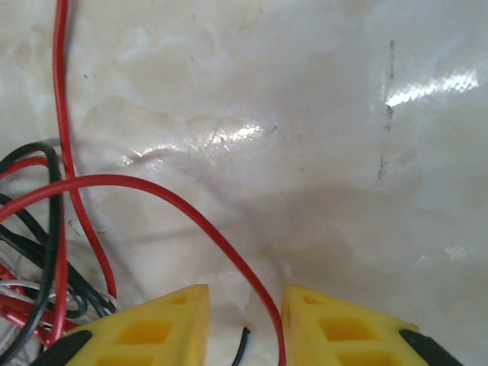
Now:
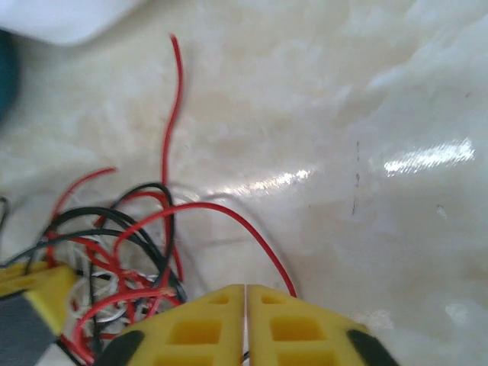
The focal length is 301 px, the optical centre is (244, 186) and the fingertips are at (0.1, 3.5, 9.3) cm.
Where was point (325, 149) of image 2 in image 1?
[328, 60]
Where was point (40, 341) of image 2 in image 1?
out of view
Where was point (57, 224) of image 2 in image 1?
out of view
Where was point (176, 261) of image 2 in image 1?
[101, 262]
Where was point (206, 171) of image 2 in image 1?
[123, 117]
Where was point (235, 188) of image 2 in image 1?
[174, 144]
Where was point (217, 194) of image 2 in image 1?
[146, 156]
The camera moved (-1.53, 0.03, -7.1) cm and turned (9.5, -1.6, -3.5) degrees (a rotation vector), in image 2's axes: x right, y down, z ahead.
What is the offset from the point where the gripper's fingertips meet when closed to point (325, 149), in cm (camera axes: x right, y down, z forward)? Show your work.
In image 1: (328, 60)
Lens distortion: small
With the camera's turn undone = (328, 60) rotated by (-9.5, 1.6, 3.5) degrees = (338, 120)
Disparity in y = 120 - 149 = -29 px
Pixels from centre = 120 - 186 = -66 px
Depth = (focal length · move down - pixels from centre · move ahead) / disparity = (301 · 0.03 - (-66) · (-7.1)) / (-29) = (9.03 - 468.6) / (-29) = -459.57 / (-29) = 15.8 cm
Right of the camera = (x - centre x) · depth / focal length = (325 - 244) · 15.8 / 301 = 4.3 cm
Down from the camera = (y - centre y) · depth / focal length = (149 - 186) · 15.8 / 301 = -1.9 cm
From the fingertips = (right, down, depth) - fingertips = (4.3, -1.9, 15.8) - (0.1, 3.5, 9.3) = (4.2, -5.4, 6.5) cm
Between the fingers? no
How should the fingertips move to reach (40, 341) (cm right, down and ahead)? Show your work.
In image 1: out of view, so can't triangulate
Depth by eye ≈ 16.7 cm
Right of the camera ≈ -11.5 cm
Down from the camera ≈ 8.8 cm
From the fingertips = (right, down, depth) - fingertips = (-11.5, 8.8, 16.7) - (0.1, 3.5, 9.3) = (-11.6, 5.3, 7.4) cm
Between the fingers? no
